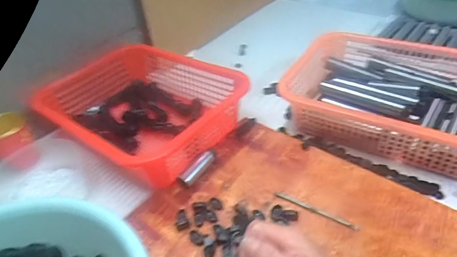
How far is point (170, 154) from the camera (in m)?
0.558
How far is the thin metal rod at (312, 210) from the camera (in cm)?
45.0
